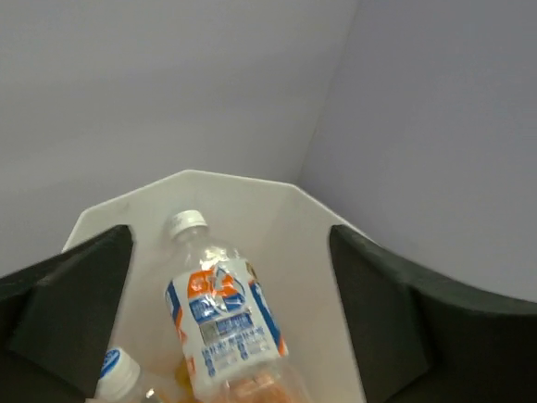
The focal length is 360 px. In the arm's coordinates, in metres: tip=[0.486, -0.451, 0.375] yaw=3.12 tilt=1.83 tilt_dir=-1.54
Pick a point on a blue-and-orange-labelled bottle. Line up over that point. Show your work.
Blue-and-orange-labelled bottle: pixel (233, 344)
Going straight down, the gripper lands at: (201, 364)
Gap right in the image: about 0.018 m
Gap up in the image: about 0.007 m
Image right, in the arm's axes = (cos(yaw), sin(yaw)) = (cos(3.12), sin(3.12)) = (-1.000, 0.022)
Image up, in the arm's axes = (-sin(yaw), cos(yaw)) = (-0.022, -1.000)
Move = gap right * image right + gap up * image up = 0.018 * (-1.000, 0.022) + 0.007 * (-0.022, -1.000) = (-0.018, -0.007) m
New position = tip + move = (0.486, -0.451) + (-0.018, -0.007) = (0.468, -0.458) m
Length of the move = sqrt((-0.018)^2 + (-0.007)^2) = 0.019 m
Lined up before the move (within 0.02 m)? 0.019 < 0.02, so yes
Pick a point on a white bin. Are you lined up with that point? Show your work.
White bin: pixel (270, 219)
Going straight down, the gripper lands at: (201, 364)
Gap right in the image: about 0.044 m
Gap up in the image: about 0.114 m
Image right, in the arm's axes = (cos(yaw), sin(yaw)) = (cos(3.12), sin(3.12)) = (-1.000, 0.022)
Image up, in the arm's axes = (-sin(yaw), cos(yaw)) = (-0.022, -1.000)
Move = gap right * image right + gap up * image up = 0.044 * (-1.000, 0.022) + 0.114 * (-0.022, -1.000) = (-0.047, -0.113) m
New position = tip + move = (0.486, -0.451) + (-0.047, -0.113) = (0.439, -0.564) m
Length of the move = sqrt((-0.047)^2 + (-0.113)^2) = 0.122 m
Lined up (within 0.02 m)? 0.122 >= 0.02, so no
